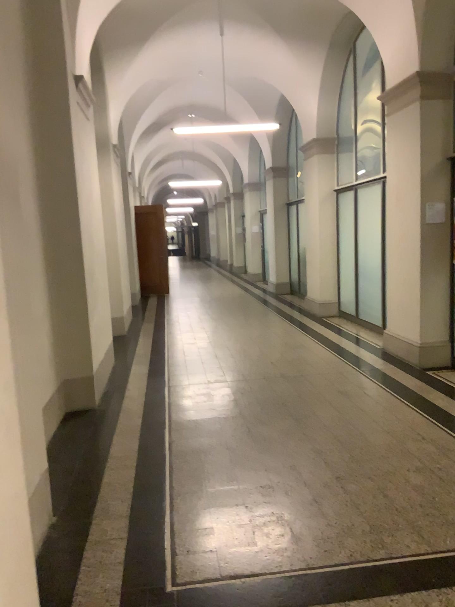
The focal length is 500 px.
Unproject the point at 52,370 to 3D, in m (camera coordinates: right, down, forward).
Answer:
(-1.51, 0.63, 4.38)

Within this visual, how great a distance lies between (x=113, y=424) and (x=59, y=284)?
133 cm

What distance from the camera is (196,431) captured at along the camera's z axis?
3.84 meters

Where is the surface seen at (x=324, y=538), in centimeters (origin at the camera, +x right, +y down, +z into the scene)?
(48, 118, 246)

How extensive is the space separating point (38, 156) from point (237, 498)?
3.19m

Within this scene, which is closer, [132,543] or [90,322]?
[132,543]

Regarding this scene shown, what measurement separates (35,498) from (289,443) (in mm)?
1804

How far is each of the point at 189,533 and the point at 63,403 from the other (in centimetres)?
230

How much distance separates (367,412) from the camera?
4.07m

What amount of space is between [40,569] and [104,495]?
2.25 feet

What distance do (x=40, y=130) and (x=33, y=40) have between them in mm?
731

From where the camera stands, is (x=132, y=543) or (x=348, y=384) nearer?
(x=132, y=543)

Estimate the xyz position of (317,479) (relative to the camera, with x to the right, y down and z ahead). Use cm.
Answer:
(55, 110, 304)

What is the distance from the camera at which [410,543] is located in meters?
2.40

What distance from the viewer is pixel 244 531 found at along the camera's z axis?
2553 mm

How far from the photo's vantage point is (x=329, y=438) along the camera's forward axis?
11.8 feet

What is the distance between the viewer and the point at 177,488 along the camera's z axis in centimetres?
300

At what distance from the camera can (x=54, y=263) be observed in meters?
4.45

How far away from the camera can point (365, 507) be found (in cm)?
271

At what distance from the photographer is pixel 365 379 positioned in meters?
4.91
